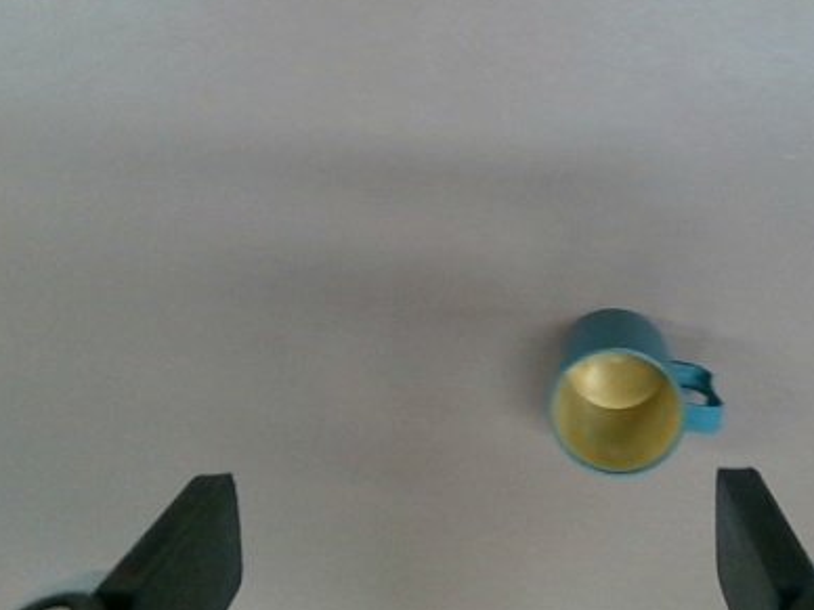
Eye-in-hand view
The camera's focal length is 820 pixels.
Projected onto the approach axis, the distance from the fingertips to the handle at (710, 418) comes to twelve inches.
To reach the handle at (710, 418), the hand has to go right.
The sideways correction needed to align the end effector with the cup at (626, 401) is three inches to the right.
In the gripper's forward direction, the gap from the tips to the cup at (626, 401) measures fifteen inches.
